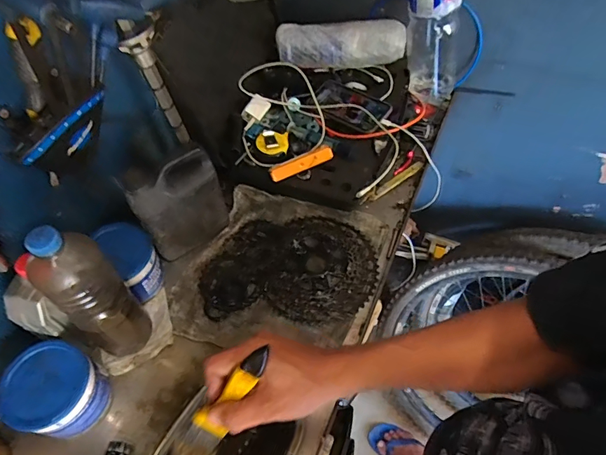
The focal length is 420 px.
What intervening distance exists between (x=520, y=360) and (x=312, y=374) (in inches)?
7.64

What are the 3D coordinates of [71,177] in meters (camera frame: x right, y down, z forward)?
(-0.310, -0.067, 0.556)

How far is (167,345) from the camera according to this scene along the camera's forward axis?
0.603 meters

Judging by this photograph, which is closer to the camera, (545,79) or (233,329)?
(233,329)

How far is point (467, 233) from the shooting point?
121.6cm

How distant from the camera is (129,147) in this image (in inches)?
25.03

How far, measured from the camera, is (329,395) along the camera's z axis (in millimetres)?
379

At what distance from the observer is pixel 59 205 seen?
0.559 metres

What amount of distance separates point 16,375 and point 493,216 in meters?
1.077

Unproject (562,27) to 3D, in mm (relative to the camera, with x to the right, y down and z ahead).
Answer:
(439, -338, 704)

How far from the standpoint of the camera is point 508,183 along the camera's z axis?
1.013 m

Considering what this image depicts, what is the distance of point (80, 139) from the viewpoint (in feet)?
1.684

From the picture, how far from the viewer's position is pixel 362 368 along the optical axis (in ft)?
1.267

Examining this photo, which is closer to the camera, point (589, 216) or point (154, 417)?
point (154, 417)

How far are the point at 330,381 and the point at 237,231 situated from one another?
39.3 centimetres

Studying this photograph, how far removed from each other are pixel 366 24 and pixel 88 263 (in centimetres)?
65.0

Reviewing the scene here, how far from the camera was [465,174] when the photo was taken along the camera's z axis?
1048 millimetres

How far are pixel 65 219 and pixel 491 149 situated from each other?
0.878m

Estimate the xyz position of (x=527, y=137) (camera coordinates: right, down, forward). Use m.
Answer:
(0.490, -0.197, 0.906)

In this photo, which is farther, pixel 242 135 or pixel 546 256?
pixel 546 256

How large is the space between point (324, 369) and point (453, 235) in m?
0.974

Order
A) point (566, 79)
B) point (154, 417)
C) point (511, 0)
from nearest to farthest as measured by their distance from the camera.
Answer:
point (154, 417) → point (511, 0) → point (566, 79)

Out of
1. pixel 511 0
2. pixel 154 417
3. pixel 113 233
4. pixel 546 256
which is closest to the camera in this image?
pixel 154 417
